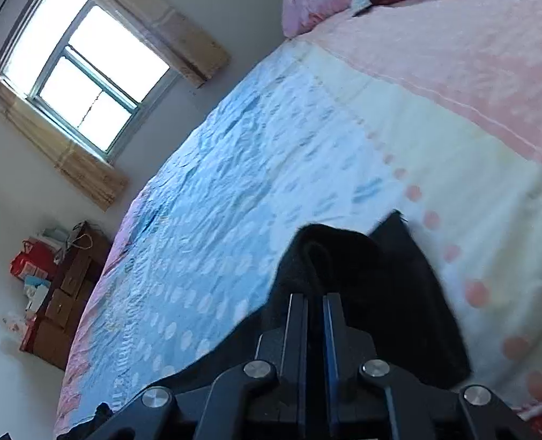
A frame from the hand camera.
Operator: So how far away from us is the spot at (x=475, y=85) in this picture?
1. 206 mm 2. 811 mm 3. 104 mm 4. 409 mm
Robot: 1.
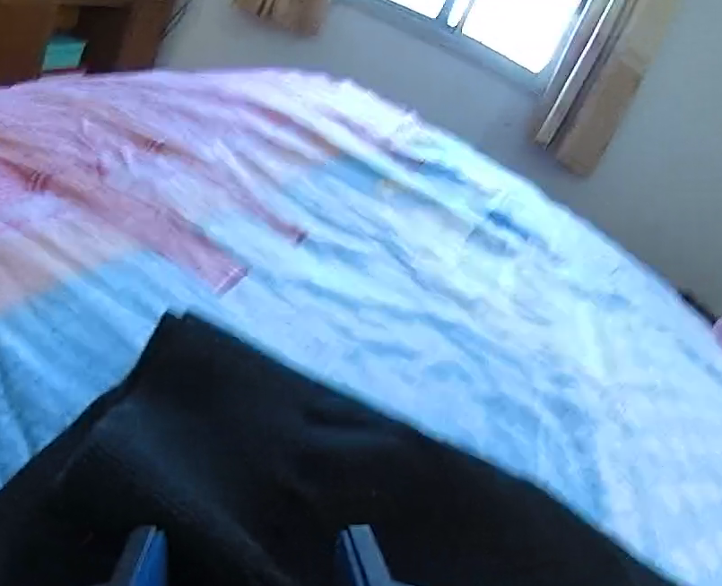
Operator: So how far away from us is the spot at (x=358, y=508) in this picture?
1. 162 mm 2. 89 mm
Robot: 1.
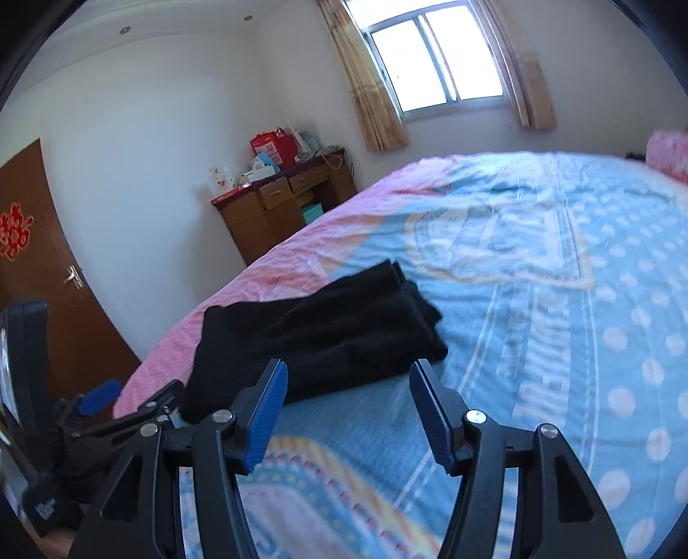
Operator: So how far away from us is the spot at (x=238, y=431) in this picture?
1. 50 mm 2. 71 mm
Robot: 2.
